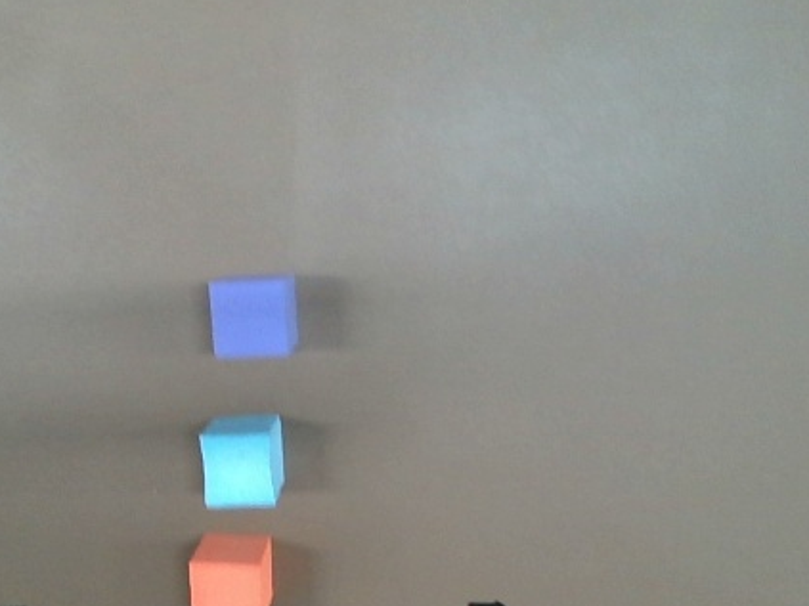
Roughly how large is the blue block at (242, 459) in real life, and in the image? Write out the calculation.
True span ≈ 8.0 cm
Opposite edges: (242, 415), (242, 507)
Apparent span = 507 − 415 = 92 px
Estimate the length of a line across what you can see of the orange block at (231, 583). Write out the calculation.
True span ≈ 6.9 cm
Opposite edges: (190, 583), (270, 583)
Apparent span = 270 − 190 = 80 px
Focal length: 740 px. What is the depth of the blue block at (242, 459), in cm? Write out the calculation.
Depth = focal length × true span ÷ apparent span = 740 × 8.0 ÷ 92 = 64.3 cm
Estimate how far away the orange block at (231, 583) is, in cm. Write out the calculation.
Depth = focal length × true span ÷ apparent span = 740 × 6.9 ÷ 80 = 63.8 cm
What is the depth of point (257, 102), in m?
0.610
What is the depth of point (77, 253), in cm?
65.8
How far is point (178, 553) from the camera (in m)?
0.701
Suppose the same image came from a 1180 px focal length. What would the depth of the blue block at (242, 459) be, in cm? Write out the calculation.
Depth = focal length × true span ÷ apparent span = 1180 × 8.0 ÷ 92 = 102.6 cm
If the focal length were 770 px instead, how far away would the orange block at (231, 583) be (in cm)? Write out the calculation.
Depth = focal length × true span ÷ apparent span = 770 × 6.9 ÷ 80 = 66.4 cm
